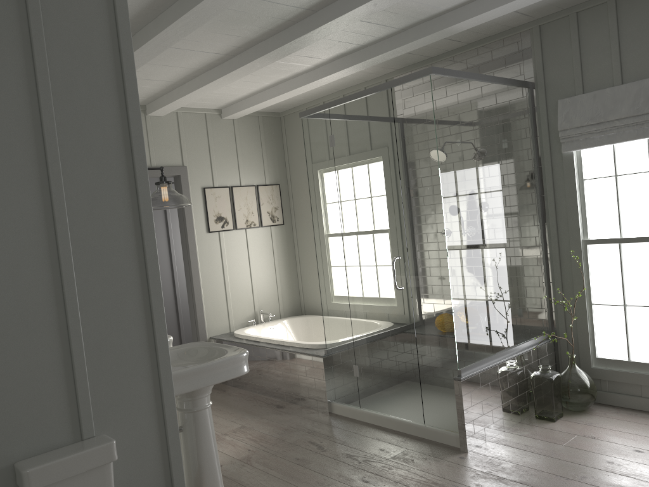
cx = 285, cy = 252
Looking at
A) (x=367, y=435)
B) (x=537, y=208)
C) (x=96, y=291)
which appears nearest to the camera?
(x=96, y=291)

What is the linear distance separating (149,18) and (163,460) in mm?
2424

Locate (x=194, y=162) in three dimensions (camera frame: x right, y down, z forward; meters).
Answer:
(-0.91, -0.91, 5.64)

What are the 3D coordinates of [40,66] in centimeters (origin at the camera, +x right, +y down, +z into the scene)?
(-89, -68, 205)

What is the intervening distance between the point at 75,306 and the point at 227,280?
3.74 m

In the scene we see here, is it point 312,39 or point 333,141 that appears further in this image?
point 333,141

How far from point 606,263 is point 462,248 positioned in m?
1.16

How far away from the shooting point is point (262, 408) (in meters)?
4.70

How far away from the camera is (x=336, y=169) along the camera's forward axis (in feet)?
13.5

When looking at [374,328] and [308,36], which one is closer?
[308,36]

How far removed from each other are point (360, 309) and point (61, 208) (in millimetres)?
2492

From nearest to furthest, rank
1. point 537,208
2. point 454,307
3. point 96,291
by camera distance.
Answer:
point 96,291, point 454,307, point 537,208

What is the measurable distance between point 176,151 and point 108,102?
335 centimetres

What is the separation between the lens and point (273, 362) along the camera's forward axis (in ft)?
16.0

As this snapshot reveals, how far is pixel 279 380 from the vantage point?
15.9ft

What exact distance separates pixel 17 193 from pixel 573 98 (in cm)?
361

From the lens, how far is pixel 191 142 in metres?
5.63

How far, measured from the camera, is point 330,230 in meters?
4.22

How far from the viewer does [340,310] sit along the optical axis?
424cm

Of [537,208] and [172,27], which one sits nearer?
[172,27]

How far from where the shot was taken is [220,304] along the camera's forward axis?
19.0 feet

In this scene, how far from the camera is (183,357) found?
3.05 m

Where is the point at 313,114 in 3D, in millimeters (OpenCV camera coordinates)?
(213, -1038, 4221)
